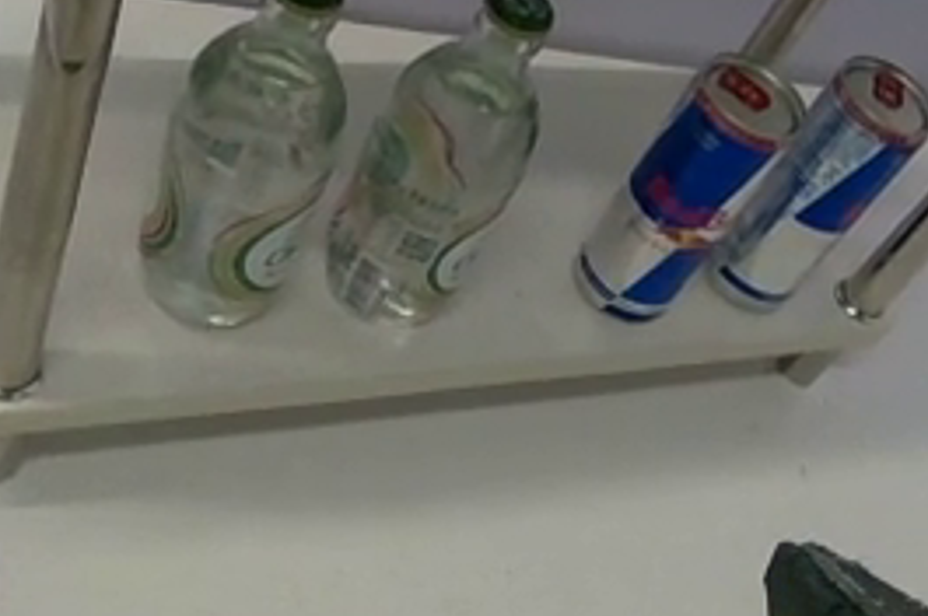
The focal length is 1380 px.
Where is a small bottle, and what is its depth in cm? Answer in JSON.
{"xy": [257, 124], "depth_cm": 50.3}
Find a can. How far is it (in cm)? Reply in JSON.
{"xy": [698, 169], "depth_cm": 60.1}
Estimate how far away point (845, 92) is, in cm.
62.7
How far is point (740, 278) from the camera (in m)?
0.70
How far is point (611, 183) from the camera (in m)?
0.74
